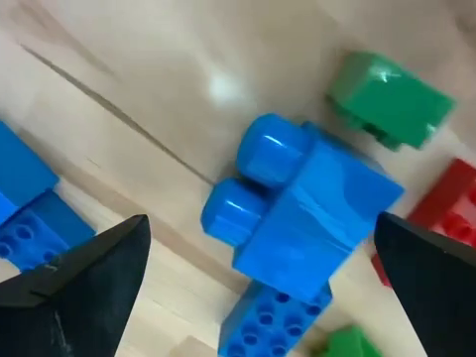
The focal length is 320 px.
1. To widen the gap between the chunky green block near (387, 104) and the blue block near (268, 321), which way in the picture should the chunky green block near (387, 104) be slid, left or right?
right
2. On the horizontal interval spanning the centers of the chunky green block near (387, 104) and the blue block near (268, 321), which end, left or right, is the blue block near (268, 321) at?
left
